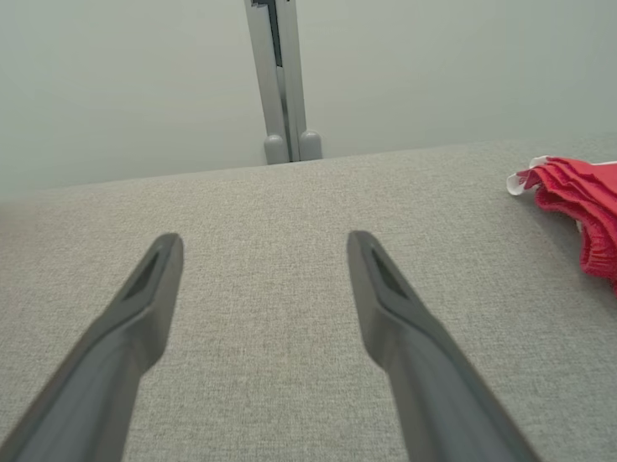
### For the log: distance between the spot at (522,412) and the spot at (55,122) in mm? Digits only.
859

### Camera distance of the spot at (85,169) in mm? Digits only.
816

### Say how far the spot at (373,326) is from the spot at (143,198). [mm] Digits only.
366

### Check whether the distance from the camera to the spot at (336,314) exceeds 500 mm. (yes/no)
no

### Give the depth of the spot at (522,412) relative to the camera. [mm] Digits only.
212

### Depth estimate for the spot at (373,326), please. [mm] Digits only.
89

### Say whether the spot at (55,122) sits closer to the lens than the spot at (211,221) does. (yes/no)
no

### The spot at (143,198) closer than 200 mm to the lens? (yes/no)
no

